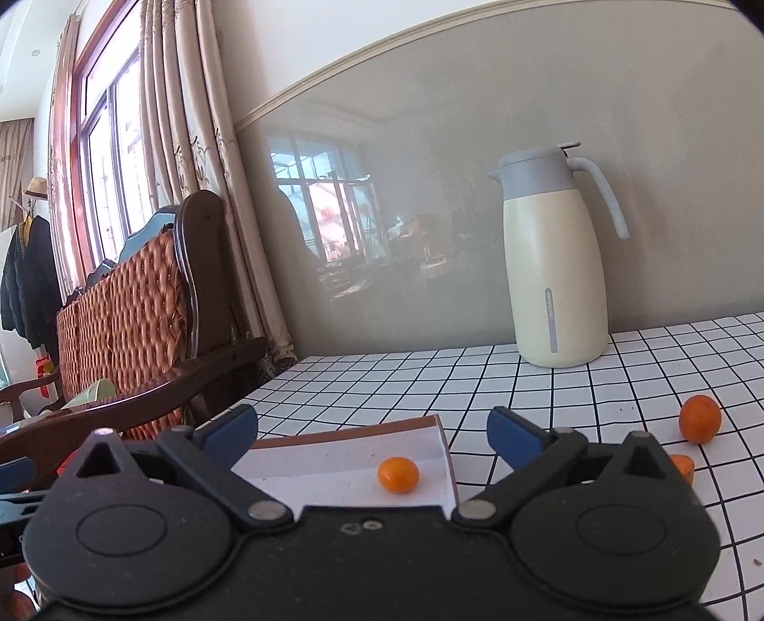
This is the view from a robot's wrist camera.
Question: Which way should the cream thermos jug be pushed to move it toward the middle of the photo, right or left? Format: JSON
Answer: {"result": "left"}

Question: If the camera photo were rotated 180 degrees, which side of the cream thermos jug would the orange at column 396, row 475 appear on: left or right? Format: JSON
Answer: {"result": "right"}

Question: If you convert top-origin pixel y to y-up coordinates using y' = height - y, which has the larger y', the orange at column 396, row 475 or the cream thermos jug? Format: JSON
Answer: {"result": "the cream thermos jug"}

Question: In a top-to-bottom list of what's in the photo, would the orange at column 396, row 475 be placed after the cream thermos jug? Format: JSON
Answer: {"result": "yes"}

